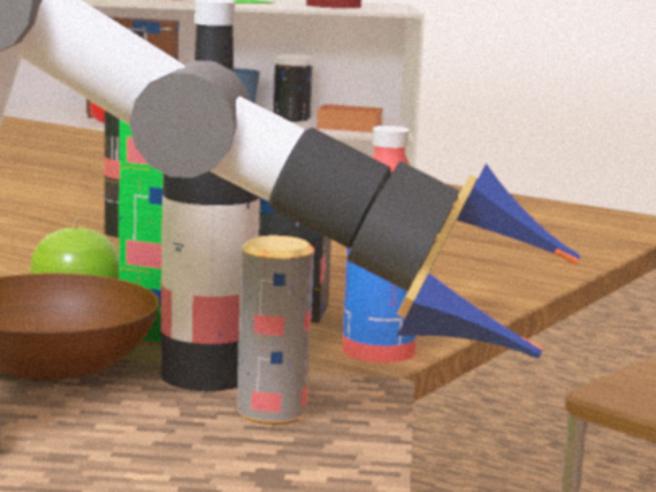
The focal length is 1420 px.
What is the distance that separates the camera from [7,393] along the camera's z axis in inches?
43.24

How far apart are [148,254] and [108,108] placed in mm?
320

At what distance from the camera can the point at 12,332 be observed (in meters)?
1.070

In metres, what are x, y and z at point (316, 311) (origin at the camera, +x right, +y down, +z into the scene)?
(-0.011, 0.060, 1.317)

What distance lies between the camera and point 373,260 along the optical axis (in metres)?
0.888

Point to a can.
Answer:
(274, 330)

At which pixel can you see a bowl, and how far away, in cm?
(57,312), 123.1 cm

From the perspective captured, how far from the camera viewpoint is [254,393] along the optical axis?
1050 mm

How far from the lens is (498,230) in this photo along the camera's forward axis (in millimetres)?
951

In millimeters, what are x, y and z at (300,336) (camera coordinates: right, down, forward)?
(-20, 67, 1045)

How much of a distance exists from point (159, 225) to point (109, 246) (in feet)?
0.378

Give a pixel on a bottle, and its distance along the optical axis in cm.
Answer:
(205, 248), 109.5 cm

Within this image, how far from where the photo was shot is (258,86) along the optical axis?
297.1 cm

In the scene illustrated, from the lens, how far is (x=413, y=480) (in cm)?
290.0

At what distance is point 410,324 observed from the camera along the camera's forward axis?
2.841 feet

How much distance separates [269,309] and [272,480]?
0.446 feet
